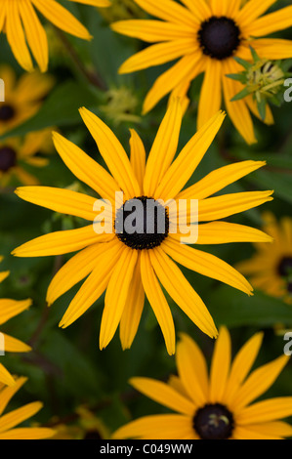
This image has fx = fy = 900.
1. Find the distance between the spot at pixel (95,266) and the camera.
24.6 centimeters
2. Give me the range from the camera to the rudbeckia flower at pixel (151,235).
24.4 centimeters
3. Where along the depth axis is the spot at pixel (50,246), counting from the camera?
24.2 centimeters
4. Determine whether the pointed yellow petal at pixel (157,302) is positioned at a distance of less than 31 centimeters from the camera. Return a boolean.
true
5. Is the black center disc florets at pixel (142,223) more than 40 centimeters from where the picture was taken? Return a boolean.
false
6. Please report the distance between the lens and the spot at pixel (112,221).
24.8 centimeters
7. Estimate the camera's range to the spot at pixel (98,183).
24.9 centimeters
